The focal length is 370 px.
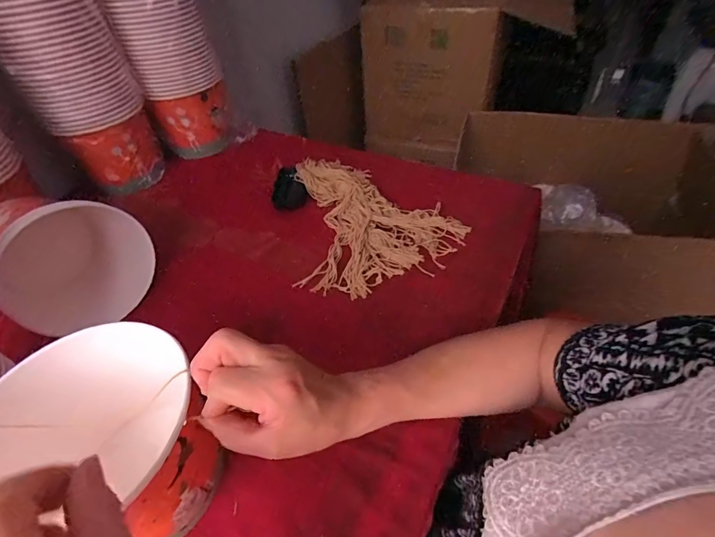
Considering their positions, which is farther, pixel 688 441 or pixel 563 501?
pixel 563 501

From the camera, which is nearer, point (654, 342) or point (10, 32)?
point (654, 342)

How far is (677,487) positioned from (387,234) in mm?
423

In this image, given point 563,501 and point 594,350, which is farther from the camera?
point 594,350

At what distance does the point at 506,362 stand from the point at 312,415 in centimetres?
18.3

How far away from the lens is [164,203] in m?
0.784

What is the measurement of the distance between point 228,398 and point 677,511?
0.821 feet

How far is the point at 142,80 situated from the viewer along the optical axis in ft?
2.178

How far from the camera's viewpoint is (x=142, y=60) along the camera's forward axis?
2.123 ft

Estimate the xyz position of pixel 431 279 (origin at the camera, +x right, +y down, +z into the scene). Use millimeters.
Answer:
(104, 15, 524)

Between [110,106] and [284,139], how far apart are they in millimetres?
339

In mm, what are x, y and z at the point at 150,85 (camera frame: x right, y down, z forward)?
(-375, -331, 673)

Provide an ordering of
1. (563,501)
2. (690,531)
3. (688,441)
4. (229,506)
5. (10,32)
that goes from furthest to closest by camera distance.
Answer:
(10,32)
(229,506)
(563,501)
(688,441)
(690,531)

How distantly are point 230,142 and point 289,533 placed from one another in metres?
0.739

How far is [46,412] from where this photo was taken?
0.941 ft

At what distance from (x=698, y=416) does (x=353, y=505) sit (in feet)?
0.855

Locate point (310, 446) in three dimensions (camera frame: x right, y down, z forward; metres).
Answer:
(-0.035, 0.131, 0.272)

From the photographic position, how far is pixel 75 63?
1.866 ft

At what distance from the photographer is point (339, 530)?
1.031 ft

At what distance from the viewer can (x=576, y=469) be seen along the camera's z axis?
22.5 cm

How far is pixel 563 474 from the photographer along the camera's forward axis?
23.1 cm

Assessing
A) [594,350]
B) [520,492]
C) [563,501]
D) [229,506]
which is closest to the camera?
[563,501]

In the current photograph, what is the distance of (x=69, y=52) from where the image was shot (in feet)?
1.834
